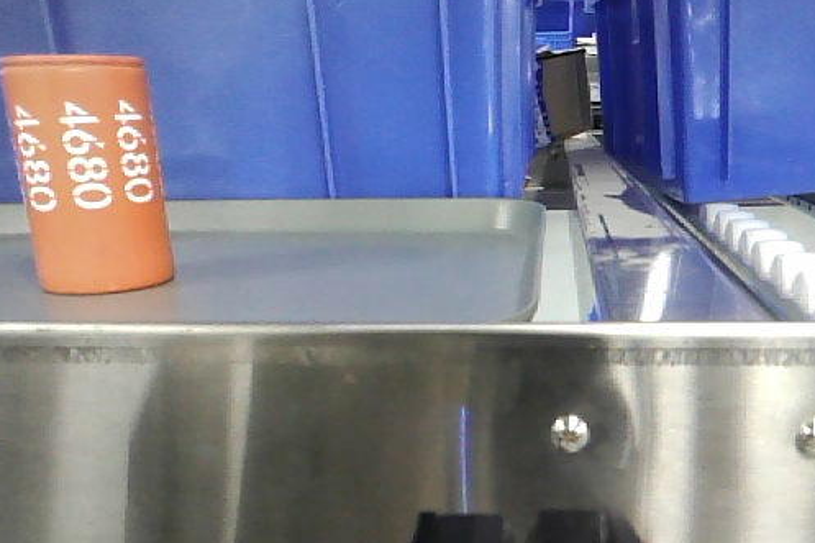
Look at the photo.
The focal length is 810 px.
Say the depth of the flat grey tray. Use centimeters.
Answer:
36.0 cm
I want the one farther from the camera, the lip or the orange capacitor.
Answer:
the orange capacitor
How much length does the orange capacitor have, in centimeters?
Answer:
8.0 cm
